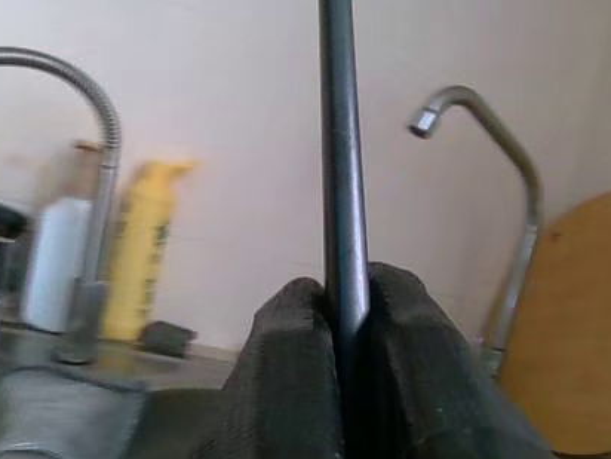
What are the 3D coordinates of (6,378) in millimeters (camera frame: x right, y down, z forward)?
(-232, 115, 453)

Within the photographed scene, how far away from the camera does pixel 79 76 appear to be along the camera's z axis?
1.602ft

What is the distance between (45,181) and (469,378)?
631 mm

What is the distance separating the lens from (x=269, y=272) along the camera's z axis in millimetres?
682

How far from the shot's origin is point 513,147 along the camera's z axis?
0.624 metres

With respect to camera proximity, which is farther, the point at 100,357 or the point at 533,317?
the point at 533,317

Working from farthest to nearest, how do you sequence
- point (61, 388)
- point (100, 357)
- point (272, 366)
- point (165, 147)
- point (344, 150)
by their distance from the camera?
point (165, 147)
point (100, 357)
point (61, 388)
point (344, 150)
point (272, 366)

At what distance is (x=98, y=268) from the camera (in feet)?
1.759

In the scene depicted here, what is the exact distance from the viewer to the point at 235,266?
26.46 inches

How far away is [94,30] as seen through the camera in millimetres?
622

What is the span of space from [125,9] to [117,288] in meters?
0.290

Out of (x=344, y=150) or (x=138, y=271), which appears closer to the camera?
(x=344, y=150)

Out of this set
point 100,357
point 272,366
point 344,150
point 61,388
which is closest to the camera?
point 272,366

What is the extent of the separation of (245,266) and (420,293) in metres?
0.598

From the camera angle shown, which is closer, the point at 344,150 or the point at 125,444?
the point at 344,150

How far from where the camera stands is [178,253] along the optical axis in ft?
2.155

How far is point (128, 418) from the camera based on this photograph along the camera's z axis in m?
0.476

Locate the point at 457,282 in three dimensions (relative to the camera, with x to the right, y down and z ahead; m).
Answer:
(0.187, 0.066, 0.743)

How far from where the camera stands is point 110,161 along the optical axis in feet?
1.710

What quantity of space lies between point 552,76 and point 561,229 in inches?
8.46

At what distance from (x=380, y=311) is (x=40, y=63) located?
0.474 m

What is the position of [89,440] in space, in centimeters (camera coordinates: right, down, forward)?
(-15.4, 15.0, 41.8)

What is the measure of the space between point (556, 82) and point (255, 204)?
1.434 feet
